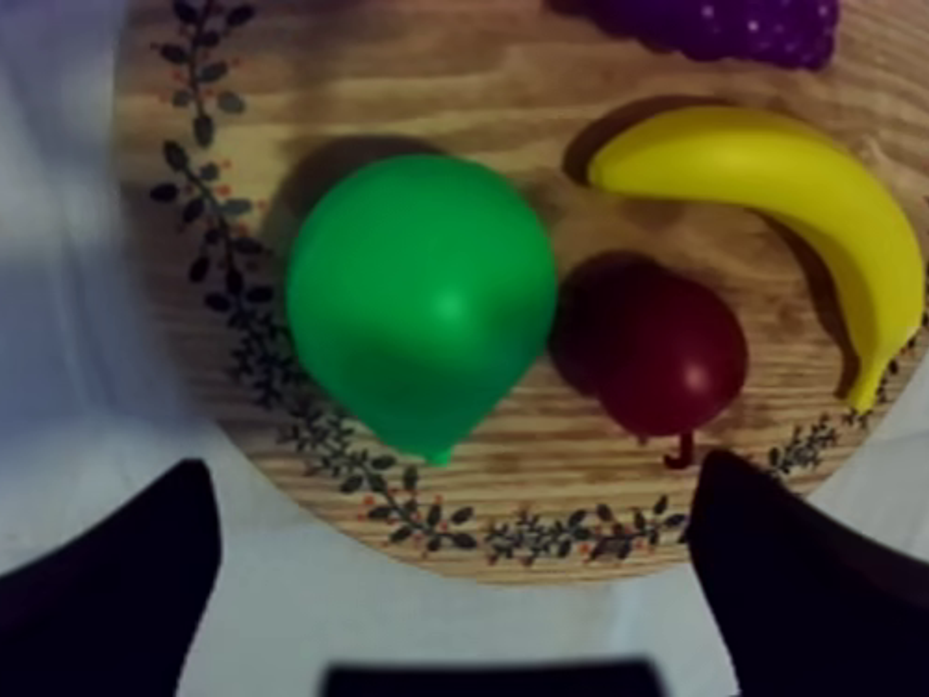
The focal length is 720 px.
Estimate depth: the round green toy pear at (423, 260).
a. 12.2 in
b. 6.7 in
b. 6.7 in
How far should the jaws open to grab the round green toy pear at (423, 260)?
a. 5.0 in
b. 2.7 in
b. 2.7 in
